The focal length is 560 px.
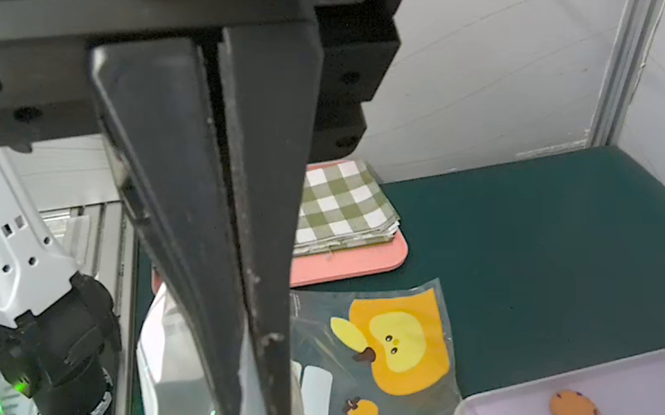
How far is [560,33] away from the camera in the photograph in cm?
82.1

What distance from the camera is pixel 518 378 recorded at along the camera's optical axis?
575 mm

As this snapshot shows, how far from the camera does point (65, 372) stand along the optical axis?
43.3 centimetres

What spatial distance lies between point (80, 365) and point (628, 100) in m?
0.84

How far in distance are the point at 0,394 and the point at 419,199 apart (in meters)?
0.56

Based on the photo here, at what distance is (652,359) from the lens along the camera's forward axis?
60.0 centimetres

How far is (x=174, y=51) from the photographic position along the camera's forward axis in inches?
4.76

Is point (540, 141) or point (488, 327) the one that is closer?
point (488, 327)

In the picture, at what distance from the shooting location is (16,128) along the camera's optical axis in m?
0.14

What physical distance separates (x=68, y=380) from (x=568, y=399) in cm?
45.9

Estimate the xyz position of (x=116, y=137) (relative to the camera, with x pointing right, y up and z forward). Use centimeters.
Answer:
(-4.7, 1.4, 11.9)

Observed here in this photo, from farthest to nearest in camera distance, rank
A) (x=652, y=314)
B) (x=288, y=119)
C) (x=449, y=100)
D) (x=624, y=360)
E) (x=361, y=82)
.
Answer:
(x=449, y=100) → (x=652, y=314) → (x=624, y=360) → (x=361, y=82) → (x=288, y=119)

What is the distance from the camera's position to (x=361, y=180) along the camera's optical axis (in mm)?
792

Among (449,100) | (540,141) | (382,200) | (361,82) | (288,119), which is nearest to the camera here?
(288,119)

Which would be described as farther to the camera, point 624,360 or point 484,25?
point 484,25

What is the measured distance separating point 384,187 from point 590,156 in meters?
0.34

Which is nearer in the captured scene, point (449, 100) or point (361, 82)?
point (361, 82)

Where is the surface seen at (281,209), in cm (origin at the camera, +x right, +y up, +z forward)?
(-1.2, 0.0, 12.4)

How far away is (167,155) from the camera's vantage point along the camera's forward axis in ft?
0.39

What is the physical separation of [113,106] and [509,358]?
1.825 ft

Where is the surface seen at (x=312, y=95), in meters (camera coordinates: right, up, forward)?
(-0.005, 0.024, 0.128)

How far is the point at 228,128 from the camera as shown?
4.91 inches

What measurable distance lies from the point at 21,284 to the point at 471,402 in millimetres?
411
